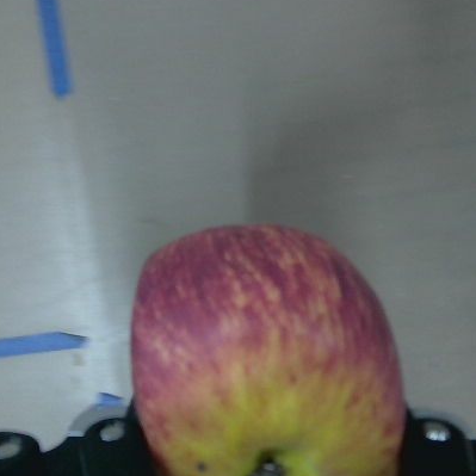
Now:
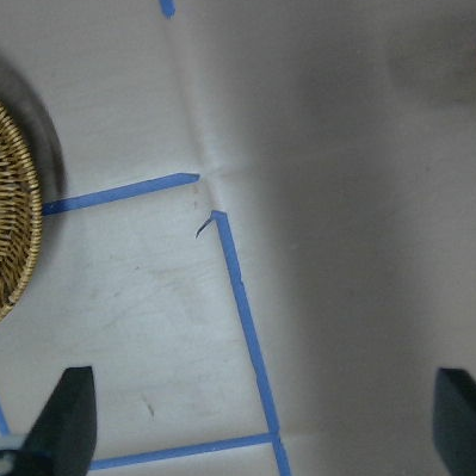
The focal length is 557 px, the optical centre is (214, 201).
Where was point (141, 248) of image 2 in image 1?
hidden
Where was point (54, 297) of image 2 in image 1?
out of view
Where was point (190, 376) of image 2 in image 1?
out of view
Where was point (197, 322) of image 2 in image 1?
out of view
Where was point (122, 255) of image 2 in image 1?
hidden
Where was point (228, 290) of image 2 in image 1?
out of view
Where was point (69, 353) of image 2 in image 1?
out of view
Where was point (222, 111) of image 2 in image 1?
hidden
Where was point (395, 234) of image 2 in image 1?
hidden
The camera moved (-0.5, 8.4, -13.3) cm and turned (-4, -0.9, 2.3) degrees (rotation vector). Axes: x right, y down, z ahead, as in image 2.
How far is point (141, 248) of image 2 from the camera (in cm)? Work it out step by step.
Same point in image 1: hidden, so can't triangulate
Depth by eye ≈ 44.6 cm
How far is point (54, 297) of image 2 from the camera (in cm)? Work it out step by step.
Same point in image 1: out of view, so can't triangulate
Depth by eye ≈ 46.2 cm
